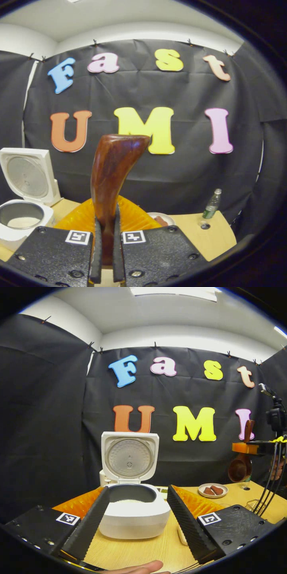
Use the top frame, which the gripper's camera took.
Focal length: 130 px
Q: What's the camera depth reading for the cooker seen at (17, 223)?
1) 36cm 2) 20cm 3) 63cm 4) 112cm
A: 2)
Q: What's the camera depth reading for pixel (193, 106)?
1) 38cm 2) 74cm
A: 2)
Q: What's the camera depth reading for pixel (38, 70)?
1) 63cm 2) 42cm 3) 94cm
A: 1)
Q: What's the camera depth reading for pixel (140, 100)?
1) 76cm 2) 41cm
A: 1)
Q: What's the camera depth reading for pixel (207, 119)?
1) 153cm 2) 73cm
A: 2)
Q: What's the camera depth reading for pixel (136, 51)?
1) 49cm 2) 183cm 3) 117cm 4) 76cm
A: 4)
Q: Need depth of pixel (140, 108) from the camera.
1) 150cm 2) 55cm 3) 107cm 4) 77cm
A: 4)
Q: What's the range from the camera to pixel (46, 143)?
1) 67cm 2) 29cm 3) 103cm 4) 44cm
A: 1)
